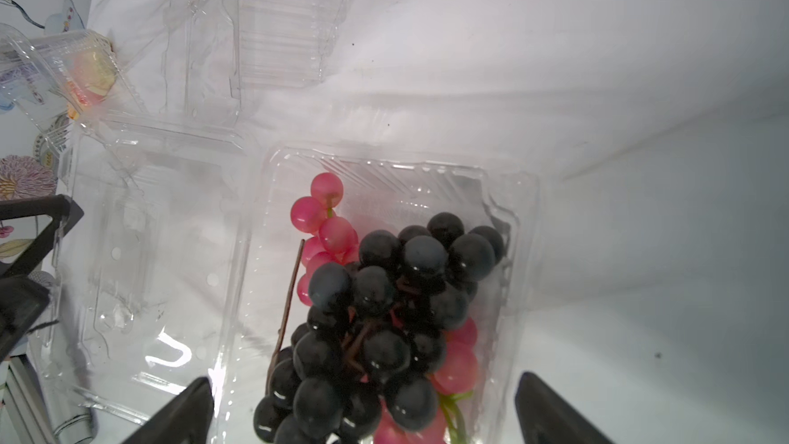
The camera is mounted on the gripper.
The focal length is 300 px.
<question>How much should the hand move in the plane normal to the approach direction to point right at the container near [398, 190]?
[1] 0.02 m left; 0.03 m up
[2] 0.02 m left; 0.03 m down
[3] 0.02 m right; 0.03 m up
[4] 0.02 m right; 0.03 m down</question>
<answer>[3] 0.02 m right; 0.03 m up</answer>
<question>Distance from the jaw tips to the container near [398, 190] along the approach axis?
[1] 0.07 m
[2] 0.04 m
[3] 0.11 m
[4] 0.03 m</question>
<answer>[3] 0.11 m</answer>
